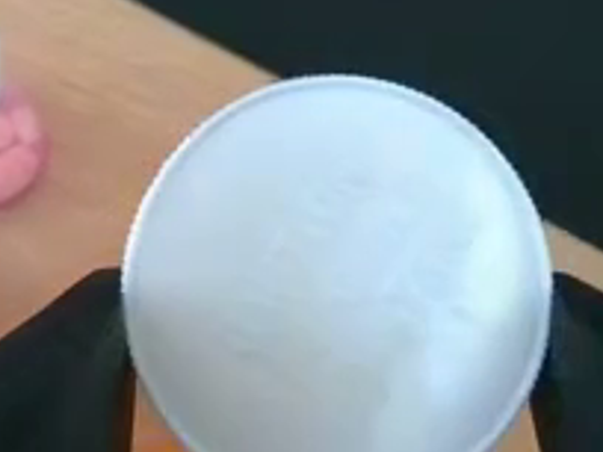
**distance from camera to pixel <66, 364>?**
8.0 centimetres.

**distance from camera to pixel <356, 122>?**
10.0 centimetres.

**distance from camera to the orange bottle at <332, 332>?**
9.9 centimetres.

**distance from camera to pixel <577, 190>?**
21.6 centimetres.

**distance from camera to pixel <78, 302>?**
9.6 centimetres.

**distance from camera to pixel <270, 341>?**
9.8 centimetres.

